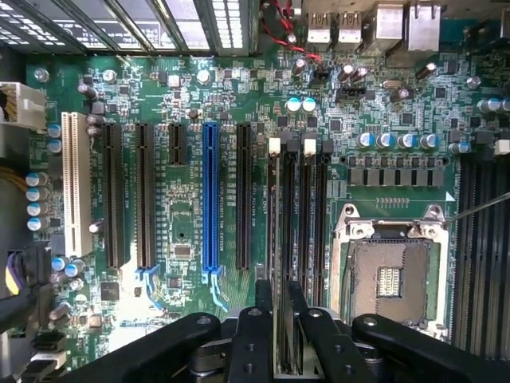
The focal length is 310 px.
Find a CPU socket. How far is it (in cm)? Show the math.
Position in the image: (387, 279)
Edge pixels: (330, 267), (447, 271)
Apparent size = sqrt((447 - 330)^2 + (271 - 267)^2) = 117 px
Actual size: about 7.8 cm
Distance = focal length * actual size / apparent size = 310 * 7.8 / 117 = 20.7 cm
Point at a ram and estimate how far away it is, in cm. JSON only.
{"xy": [276, 239], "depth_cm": 19.5}
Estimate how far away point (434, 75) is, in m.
0.196
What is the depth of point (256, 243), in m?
0.203
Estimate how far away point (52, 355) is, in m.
0.201
